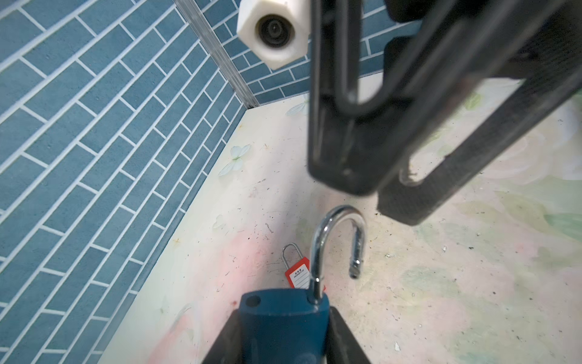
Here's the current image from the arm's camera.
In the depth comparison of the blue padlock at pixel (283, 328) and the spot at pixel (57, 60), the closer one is the blue padlock at pixel (283, 328).
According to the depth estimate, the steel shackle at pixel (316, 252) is 84 mm from the camera.
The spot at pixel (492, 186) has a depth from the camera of 242 mm.
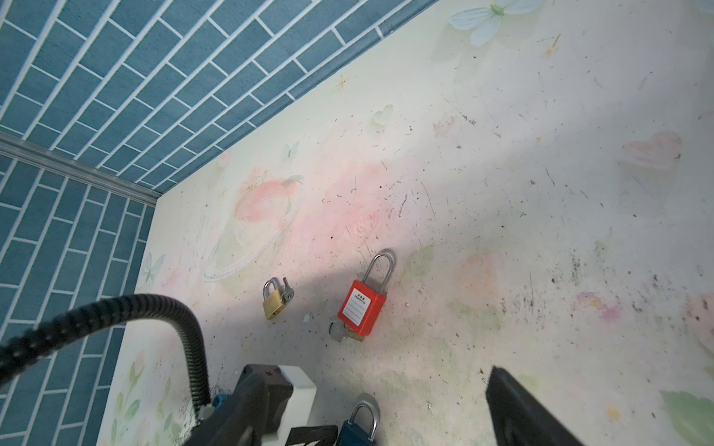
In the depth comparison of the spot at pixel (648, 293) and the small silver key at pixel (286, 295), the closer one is the spot at pixel (648, 293).
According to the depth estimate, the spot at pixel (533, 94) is 285 mm from the camera.
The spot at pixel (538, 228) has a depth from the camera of 242 mm.
